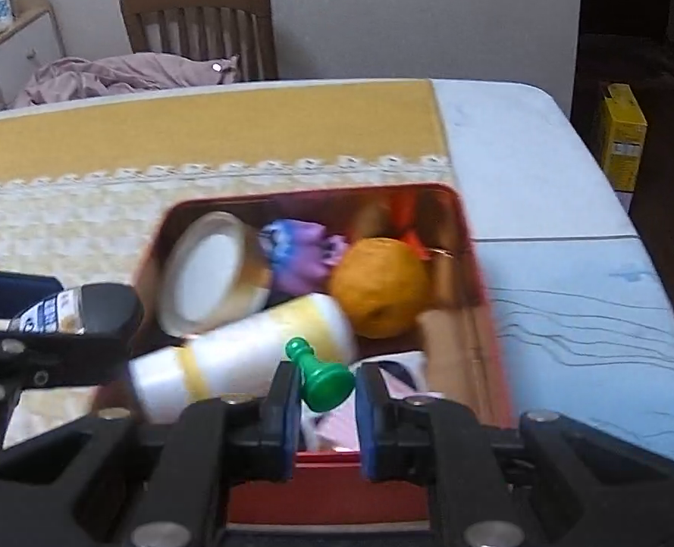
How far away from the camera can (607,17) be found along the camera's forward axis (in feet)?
8.077

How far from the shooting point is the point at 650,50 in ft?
7.776

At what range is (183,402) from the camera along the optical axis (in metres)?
0.253

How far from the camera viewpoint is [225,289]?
0.295 m

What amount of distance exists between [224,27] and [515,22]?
0.669 metres

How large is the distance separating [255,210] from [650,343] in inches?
10.24

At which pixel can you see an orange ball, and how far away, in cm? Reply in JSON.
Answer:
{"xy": [380, 287], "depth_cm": 28.8}

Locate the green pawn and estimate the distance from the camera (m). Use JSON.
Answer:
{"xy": [319, 377], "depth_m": 0.142}

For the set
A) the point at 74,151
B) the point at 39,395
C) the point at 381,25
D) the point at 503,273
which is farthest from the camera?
the point at 381,25

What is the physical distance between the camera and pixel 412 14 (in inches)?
46.58

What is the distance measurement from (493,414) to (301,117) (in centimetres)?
38.4

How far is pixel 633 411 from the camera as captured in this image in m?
0.272

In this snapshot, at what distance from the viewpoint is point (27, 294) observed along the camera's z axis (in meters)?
0.190

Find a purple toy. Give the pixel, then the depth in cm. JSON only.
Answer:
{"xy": [300, 248], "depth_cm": 31.7}

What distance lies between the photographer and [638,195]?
62.51 inches

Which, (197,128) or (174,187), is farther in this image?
(197,128)

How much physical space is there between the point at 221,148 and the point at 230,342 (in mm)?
294

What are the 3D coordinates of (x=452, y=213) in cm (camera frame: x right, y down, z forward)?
(6.8, -3.5, 32.9)

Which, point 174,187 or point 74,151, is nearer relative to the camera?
point 174,187

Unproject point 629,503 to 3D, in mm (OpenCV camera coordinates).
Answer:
(37, 29, 60)
